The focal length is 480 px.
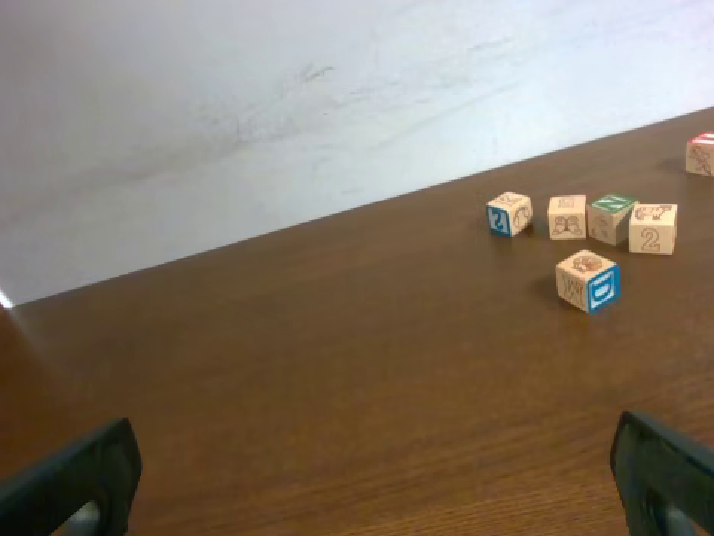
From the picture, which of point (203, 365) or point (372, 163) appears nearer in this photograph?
point (203, 365)

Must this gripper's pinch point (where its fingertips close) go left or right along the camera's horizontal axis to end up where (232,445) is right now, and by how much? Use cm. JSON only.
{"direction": "left", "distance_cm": 9.0}

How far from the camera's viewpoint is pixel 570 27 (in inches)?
20.42

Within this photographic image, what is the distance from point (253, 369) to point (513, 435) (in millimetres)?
220

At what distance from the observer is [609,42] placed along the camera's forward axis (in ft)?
1.73

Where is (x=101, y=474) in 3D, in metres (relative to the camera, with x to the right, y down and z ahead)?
(-0.043, 0.035, 0.083)

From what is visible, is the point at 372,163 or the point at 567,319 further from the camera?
the point at 372,163

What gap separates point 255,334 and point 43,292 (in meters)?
0.42

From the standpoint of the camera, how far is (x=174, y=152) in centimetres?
58.8

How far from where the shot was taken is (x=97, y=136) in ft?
1.89

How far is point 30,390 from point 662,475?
56.1 centimetres

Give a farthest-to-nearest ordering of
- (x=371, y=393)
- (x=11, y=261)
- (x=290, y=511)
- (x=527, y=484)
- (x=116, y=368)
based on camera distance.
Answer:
(x=11, y=261) → (x=116, y=368) → (x=371, y=393) → (x=290, y=511) → (x=527, y=484)

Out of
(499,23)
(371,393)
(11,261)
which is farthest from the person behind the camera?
(11,261)

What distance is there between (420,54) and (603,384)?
0.40m

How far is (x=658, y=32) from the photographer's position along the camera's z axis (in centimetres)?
52.2

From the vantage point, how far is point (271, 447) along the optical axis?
32.8 cm

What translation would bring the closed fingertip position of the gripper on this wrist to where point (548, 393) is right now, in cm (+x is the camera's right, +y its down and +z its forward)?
(11.5, 4.4, 19.8)

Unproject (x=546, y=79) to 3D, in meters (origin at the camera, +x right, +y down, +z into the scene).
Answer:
(0.220, -0.218, 0.548)

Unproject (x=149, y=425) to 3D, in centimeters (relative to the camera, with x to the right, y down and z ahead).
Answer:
(-16.3, 12.4, 38.6)

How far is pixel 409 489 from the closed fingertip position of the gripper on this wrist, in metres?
0.20

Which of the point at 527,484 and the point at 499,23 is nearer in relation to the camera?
the point at 527,484

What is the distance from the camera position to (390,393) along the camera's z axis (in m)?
0.34

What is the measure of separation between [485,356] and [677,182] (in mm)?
286

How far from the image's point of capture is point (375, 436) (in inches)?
12.10

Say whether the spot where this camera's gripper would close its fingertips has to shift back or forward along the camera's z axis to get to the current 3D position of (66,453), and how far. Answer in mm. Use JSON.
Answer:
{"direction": "back", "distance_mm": 19}

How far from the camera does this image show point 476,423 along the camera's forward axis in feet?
0.96

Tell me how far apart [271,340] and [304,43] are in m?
0.32
